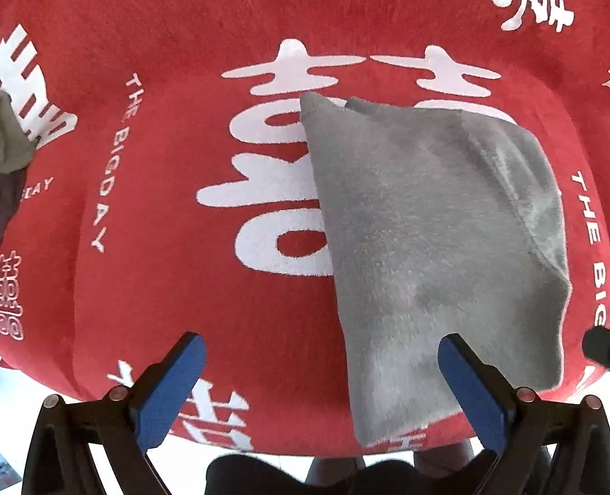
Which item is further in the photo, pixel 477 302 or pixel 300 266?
pixel 300 266

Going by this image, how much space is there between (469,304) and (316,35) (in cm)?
38.1

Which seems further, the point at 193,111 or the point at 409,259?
the point at 193,111

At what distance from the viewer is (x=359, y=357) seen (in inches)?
7.45

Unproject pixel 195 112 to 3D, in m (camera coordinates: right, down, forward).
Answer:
(-0.151, -0.183, 0.325)

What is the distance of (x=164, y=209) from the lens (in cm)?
29.5

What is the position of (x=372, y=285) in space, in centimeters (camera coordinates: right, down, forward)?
(4.7, 2.7, 19.0)

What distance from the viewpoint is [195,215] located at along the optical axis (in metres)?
0.286

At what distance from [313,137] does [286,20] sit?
21.6cm

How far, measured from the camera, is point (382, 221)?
19.7 cm

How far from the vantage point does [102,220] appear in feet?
1.037

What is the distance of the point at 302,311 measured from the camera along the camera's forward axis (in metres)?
0.252

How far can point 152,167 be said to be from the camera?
0.315 m

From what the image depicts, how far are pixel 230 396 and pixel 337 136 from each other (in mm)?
275

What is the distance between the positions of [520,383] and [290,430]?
0.233 meters

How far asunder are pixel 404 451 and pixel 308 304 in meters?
0.221

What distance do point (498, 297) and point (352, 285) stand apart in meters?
0.122

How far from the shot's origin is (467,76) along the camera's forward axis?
0.290 meters

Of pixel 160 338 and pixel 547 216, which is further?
pixel 160 338

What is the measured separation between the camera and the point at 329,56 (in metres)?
0.320

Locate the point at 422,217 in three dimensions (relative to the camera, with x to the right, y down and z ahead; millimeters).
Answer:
(88, -23, 195)
